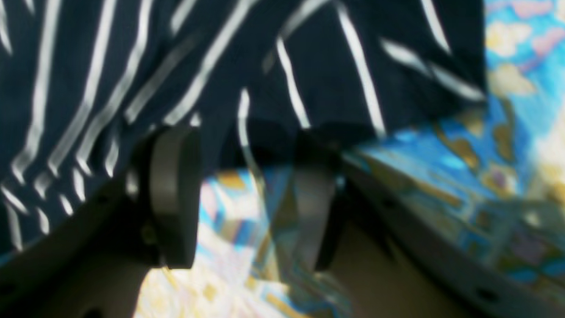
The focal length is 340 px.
**Question:** For this image, determine the depth of the point at (140,100).
[1] 28.6 cm
[2] 18.0 cm
**Answer:** [2]

**Question:** Let me know how far beyond the point at (277,278) the point at (5,218) sits along the viewing direction.
[1] 2.6 cm
[2] 6.2 cm
[3] 4.0 cm
[4] 1.7 cm
**Answer:** [3]

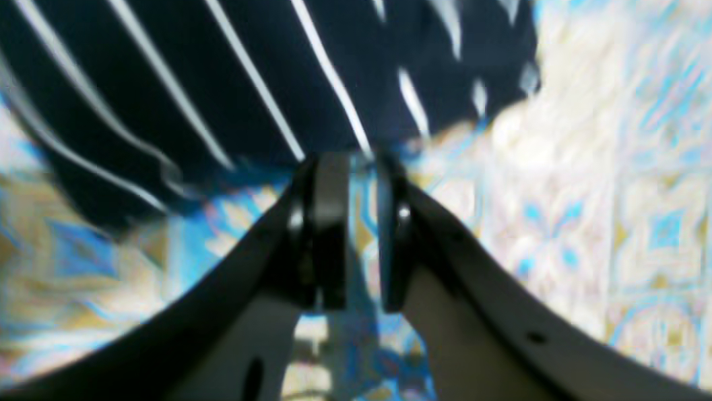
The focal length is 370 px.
**Question:** For this image, determine the depth of the point at (660,247).
[1] 24.6 cm
[2] 35.0 cm
**Answer:** [1]

**Question:** Let me know how far beyond the point at (438,293) the point at (657,6) sits along the viewing direction.
[1] 7.3 cm
[2] 32.7 cm
[3] 15.5 cm
[4] 69.3 cm
**Answer:** [3]

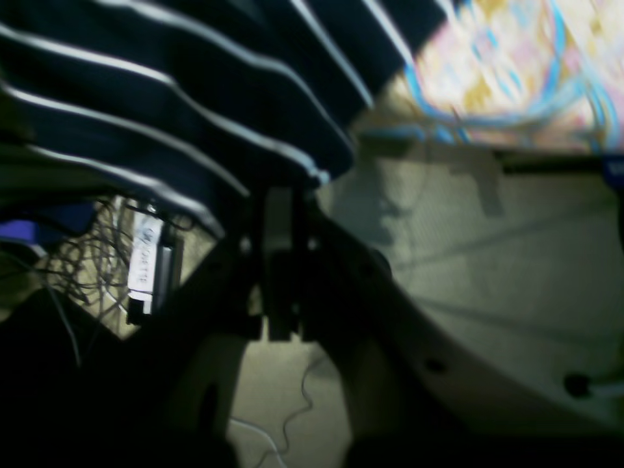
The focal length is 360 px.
**Question:** For this image, determine the depth of the point at (197,261).
[1] 286.5 cm
[2] 163.3 cm
[3] 53.1 cm
[4] 93.1 cm
**Answer:** [4]

**Question:** Let me know how far beyond the point at (149,286) the point at (559,268) sits along the viewing direction.
[1] 18.3 cm
[2] 6.3 cm
[3] 10.8 cm
**Answer:** [1]

